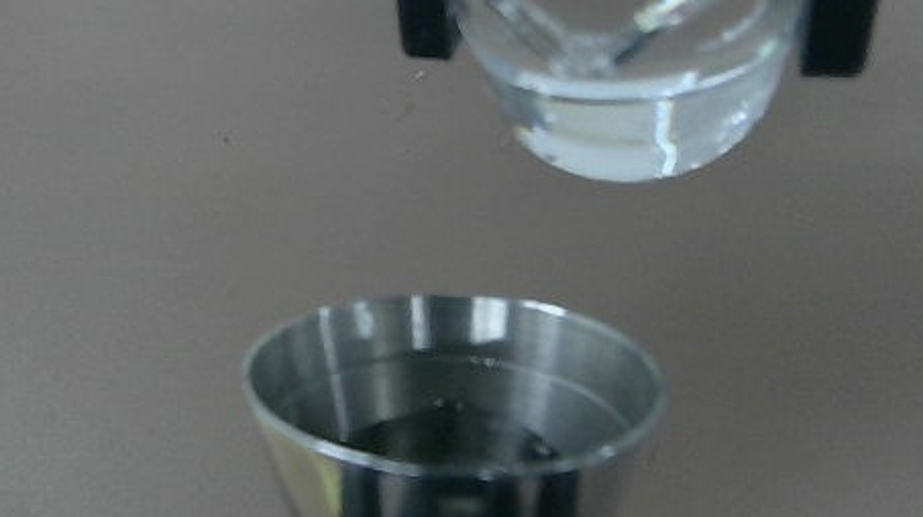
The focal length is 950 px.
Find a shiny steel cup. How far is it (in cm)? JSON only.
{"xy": [449, 434], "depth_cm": 13.0}
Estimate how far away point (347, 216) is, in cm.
44.9
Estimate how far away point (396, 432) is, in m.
0.13
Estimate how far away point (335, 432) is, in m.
0.12
